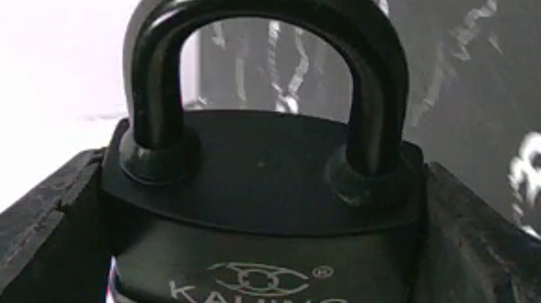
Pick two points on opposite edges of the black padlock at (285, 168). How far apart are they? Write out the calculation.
Physical size ≈ 5.3 cm
Edge pixels: (105, 168), (424, 168)
Apparent size = 424 − 105 = 319 px
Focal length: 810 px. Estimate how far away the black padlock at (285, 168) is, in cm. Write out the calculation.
Depth = focal length × physical size ÷ apparent size = 810 × 5.3 ÷ 319 = 13.5 cm
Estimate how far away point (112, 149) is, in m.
0.138
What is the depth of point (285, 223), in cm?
12.5
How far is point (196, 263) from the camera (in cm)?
12.9
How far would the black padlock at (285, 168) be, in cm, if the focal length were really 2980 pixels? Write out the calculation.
Depth = focal length × physical size ÷ apparent size = 2980 × 5.3 ÷ 319 = 49.5 cm
